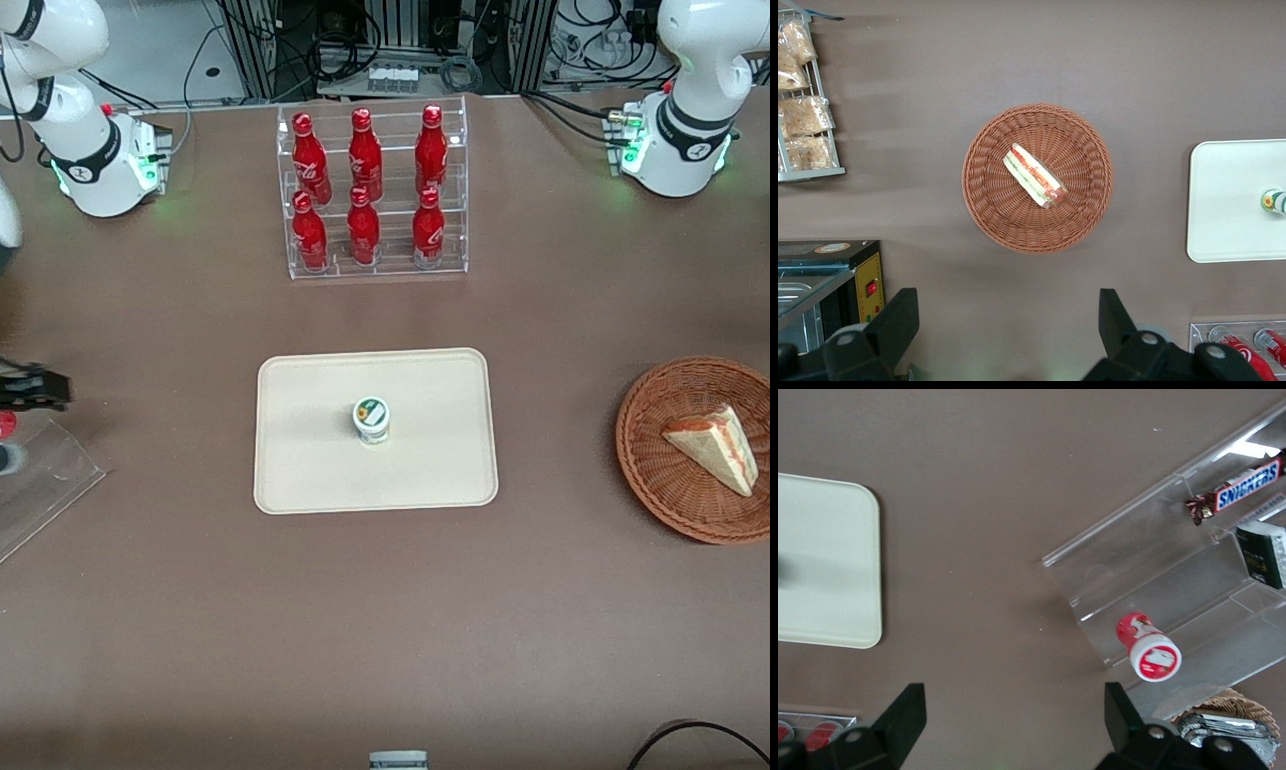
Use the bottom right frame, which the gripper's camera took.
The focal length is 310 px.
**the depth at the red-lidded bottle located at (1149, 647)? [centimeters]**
Around 33.9 cm

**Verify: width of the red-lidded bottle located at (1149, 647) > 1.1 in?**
Yes

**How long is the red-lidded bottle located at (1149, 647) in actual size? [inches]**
Around 3.6 in

